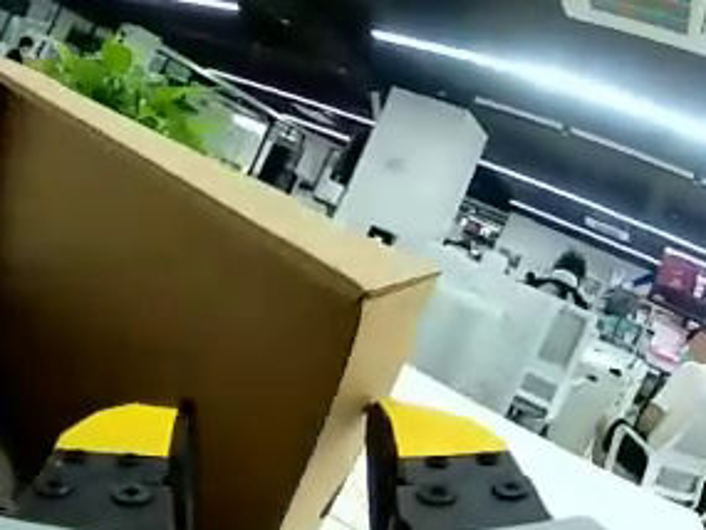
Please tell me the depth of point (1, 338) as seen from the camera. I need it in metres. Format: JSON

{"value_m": 0.26}

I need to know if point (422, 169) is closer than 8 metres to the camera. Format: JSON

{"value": true}

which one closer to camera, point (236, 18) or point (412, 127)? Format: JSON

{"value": "point (236, 18)"}

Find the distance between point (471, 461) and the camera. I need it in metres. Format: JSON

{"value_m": 0.09}

